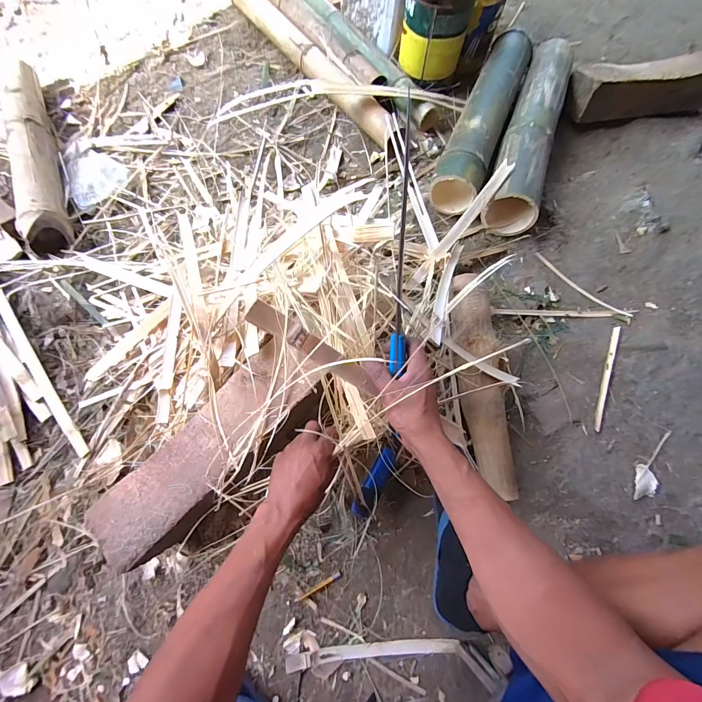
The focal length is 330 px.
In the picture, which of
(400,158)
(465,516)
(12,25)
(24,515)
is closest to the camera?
(465,516)

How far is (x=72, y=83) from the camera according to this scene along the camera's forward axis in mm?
1009

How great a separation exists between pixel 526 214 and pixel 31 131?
3.946ft

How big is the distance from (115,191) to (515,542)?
104.6 centimetres

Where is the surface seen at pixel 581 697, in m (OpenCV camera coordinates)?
(0.179, 0.268, 0.258)

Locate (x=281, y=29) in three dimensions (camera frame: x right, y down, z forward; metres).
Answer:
(-0.202, -0.939, 0.970)

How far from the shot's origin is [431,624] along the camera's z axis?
57.6 cm

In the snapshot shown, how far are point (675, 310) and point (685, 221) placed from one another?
11.87 inches

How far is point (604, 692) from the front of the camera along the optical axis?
0.250 m

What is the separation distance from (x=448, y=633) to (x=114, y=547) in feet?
1.808

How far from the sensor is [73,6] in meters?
1.162

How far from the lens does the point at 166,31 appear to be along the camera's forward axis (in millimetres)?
1092

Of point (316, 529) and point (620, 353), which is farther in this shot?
point (620, 353)

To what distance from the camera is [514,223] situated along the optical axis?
776 mm

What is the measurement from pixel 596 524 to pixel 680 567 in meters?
0.375

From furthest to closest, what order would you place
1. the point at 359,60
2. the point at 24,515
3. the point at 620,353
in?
the point at 359,60 > the point at 620,353 > the point at 24,515

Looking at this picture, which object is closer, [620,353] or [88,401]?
[88,401]

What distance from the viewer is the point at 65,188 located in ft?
2.655

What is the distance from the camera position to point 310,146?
0.925m

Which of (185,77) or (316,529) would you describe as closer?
(316,529)

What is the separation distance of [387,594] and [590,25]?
1.856m

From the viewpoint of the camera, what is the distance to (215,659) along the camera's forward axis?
0.258 metres

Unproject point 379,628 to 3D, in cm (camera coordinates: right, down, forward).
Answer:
(4.8, 47.6, 57.0)
